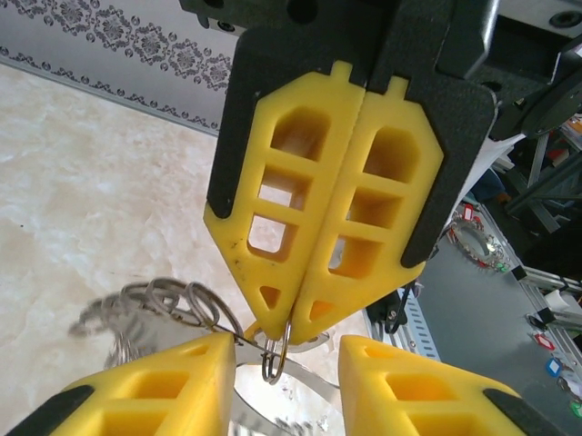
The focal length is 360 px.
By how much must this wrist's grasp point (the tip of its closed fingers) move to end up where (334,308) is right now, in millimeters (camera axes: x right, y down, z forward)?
(11, -13, -9)

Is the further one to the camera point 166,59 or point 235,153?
point 166,59

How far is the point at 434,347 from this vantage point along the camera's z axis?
55.6 cm

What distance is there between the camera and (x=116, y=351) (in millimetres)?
329

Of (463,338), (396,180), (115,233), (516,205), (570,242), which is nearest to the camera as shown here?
(396,180)

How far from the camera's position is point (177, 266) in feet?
1.43

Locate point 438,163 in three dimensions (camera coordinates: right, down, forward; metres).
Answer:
(0.032, -0.012, 0.073)

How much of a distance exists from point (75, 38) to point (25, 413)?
1.835 feet

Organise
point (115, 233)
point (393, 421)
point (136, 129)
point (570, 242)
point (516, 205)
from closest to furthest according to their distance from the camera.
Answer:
point (393, 421)
point (115, 233)
point (136, 129)
point (570, 242)
point (516, 205)

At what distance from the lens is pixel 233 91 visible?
7.0 centimetres

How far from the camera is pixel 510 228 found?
10.576ft

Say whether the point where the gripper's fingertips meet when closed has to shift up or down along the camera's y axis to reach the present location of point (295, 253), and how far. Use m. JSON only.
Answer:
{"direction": "up", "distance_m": 0.027}

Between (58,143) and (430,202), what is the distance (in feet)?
1.71

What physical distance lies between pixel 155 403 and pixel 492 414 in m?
0.06

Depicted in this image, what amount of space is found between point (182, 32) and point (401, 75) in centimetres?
62.8

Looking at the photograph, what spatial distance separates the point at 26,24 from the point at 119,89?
155 mm

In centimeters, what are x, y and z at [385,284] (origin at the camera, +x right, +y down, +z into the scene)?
(2.3, 1.5, 8.3)

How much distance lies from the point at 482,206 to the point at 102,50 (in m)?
1.01

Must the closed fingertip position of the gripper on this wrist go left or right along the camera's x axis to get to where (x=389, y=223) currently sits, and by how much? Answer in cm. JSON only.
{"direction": "right", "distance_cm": 2.2}

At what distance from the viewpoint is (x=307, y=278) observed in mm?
82

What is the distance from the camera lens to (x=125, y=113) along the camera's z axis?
0.57m

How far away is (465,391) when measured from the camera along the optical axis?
0.06 m

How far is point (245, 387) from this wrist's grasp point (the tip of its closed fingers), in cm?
32.1

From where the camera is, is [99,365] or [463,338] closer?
[99,365]

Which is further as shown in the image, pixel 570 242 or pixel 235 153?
pixel 570 242

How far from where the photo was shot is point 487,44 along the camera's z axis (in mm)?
67

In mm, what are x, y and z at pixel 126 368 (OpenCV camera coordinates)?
(-32, 30, 71)
